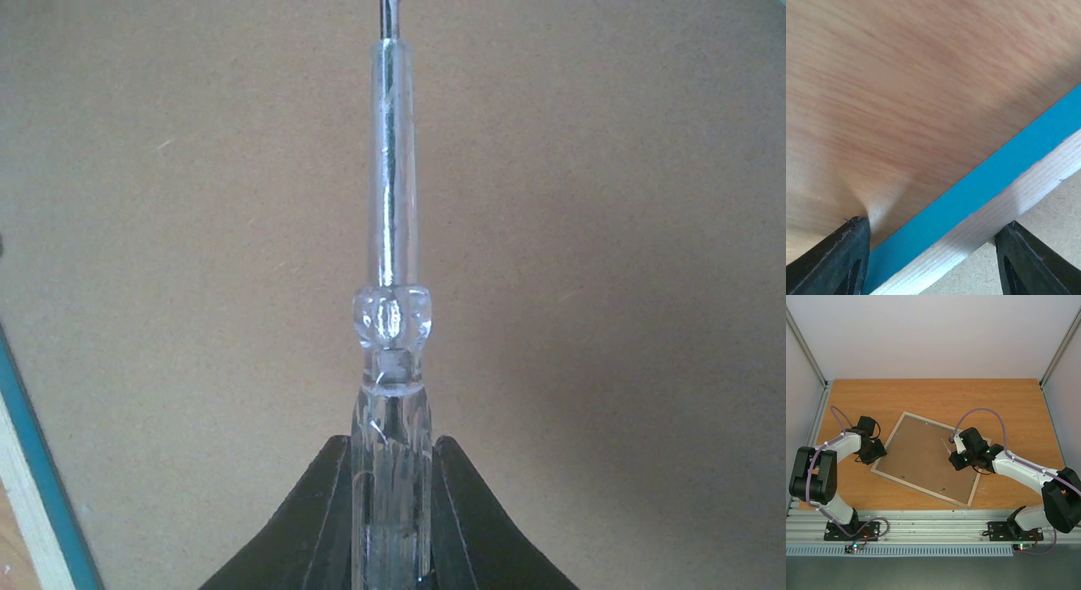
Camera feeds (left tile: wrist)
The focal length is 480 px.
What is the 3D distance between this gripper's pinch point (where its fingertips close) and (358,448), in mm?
19

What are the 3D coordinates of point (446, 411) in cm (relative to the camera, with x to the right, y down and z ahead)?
(1.9, 4.0, 15.9)

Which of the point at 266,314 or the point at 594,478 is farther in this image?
the point at 266,314

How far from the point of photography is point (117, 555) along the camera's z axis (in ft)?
0.62

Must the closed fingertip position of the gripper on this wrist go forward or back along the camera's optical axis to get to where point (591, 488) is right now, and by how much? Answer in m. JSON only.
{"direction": "forward", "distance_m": 0.051}

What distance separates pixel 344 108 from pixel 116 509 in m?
0.18

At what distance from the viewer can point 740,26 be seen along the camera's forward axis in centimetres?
14.9

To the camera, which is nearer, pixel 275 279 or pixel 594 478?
pixel 594 478

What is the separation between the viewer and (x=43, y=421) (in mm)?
199

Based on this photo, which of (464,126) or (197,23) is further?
(197,23)

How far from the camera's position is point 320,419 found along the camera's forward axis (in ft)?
0.55

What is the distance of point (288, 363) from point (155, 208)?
0.09 meters

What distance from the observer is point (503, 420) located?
15.5 centimetres

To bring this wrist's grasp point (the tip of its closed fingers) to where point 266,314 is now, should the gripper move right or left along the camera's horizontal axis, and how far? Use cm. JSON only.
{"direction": "left", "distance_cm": 4.6}

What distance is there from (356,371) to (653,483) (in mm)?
97

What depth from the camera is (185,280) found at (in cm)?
18.7

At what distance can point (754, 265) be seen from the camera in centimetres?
14.1

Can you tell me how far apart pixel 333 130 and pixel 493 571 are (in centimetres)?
16.0

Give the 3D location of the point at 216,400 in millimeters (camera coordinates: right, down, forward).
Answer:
(-64, 40, 178)

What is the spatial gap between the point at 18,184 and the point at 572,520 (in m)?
0.27

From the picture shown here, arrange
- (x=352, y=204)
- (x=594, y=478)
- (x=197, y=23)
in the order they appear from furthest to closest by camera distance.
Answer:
(x=197, y=23) > (x=352, y=204) > (x=594, y=478)

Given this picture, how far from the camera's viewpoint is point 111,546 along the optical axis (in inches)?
7.46

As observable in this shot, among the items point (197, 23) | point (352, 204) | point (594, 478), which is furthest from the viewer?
point (197, 23)

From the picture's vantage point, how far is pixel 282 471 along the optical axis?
16.8 cm

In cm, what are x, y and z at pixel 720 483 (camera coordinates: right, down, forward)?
(9.6, 5.6, 13.8)

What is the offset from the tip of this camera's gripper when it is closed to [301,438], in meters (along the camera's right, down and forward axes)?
(-0.031, 0.017, 0.072)

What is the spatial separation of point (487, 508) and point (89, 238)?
0.20 m
